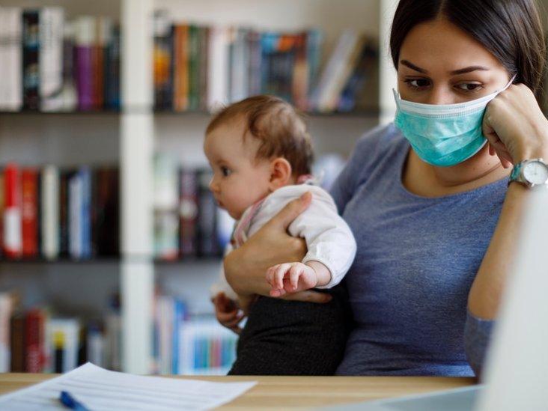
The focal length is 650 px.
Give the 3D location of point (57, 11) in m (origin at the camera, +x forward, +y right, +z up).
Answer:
(2.44, -0.80, 0.72)

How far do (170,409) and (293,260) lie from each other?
0.48 m

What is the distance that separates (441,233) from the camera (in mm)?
1056

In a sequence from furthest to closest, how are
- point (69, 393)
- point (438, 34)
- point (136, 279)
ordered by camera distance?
point (136, 279) → point (438, 34) → point (69, 393)

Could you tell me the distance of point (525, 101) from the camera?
0.99 metres

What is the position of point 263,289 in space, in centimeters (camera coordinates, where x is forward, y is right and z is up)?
(114, -2, -15)

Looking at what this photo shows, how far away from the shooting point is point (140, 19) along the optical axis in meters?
2.36

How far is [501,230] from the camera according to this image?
850mm

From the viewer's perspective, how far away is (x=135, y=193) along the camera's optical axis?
240cm

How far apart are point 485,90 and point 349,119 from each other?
1.67 metres

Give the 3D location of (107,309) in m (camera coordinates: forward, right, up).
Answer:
(2.73, -0.69, -0.43)

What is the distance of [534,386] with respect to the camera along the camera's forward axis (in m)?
0.48

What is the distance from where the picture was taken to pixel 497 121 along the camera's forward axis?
97 cm

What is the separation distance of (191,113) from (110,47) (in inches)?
15.2

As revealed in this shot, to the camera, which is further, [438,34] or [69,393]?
[438,34]

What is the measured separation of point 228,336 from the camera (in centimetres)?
248

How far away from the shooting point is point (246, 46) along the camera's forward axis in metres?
2.45

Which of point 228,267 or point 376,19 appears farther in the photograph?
point 376,19

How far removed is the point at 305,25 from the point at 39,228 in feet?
4.37

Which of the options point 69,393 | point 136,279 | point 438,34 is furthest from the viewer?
point 136,279

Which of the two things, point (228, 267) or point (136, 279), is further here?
point (136, 279)

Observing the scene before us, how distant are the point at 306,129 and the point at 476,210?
44 centimetres

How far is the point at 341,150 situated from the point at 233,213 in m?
1.44
